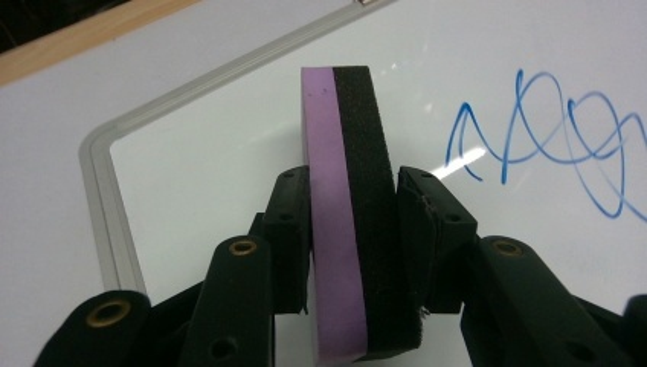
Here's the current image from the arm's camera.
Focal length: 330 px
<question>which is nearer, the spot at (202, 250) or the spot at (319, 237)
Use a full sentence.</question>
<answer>Of the spot at (202, 250) and the spot at (319, 237), the camera is closer to the spot at (319, 237).</answer>
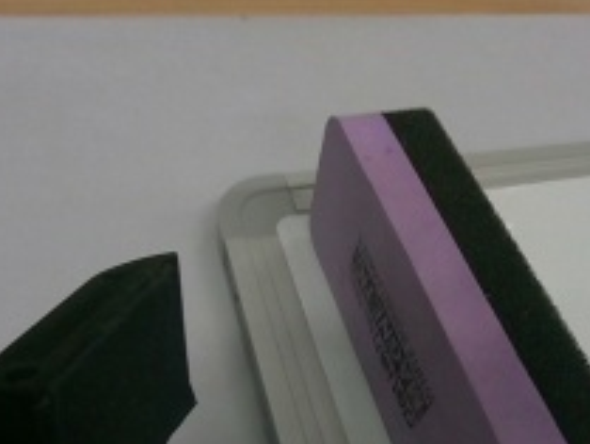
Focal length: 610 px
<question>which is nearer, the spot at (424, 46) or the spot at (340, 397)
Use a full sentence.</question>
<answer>Of the spot at (424, 46) and the spot at (340, 397), the camera is closer to the spot at (340, 397).</answer>
